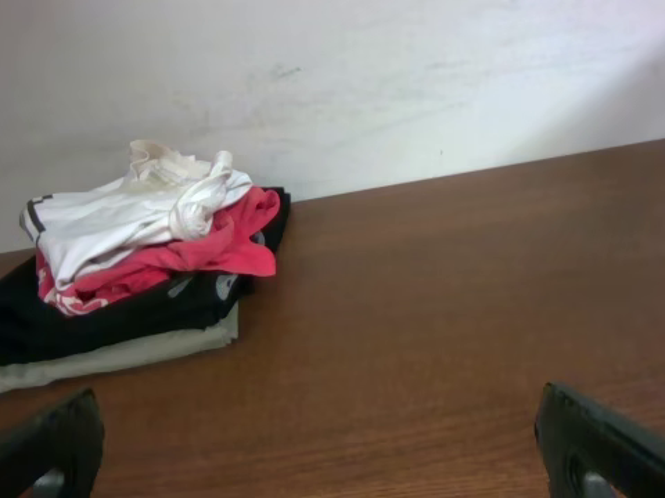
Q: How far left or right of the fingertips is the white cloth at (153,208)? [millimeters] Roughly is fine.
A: left by 149 mm
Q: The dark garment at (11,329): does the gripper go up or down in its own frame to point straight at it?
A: down
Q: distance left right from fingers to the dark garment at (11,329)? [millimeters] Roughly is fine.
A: left by 269 mm
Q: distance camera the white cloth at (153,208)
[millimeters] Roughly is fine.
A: 391 mm
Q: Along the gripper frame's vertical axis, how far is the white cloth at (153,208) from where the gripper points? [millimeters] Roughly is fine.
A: down by 67 mm
